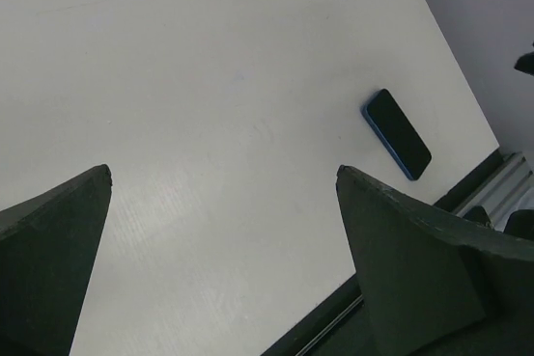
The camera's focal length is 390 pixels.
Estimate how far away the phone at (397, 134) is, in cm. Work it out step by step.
Real span: about 14.6 cm
Edge pixels: (372, 98), (423, 170)
Apparent span = sqrt((423 - 372)^2 + (170 - 98)^2) = 88 px
Distance from the camera = focal length * real span / apparent span = 390 * 14.6 / 88 = 64.7 cm
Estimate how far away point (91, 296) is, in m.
0.37
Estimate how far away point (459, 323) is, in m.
0.07
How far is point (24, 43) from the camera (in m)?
0.40
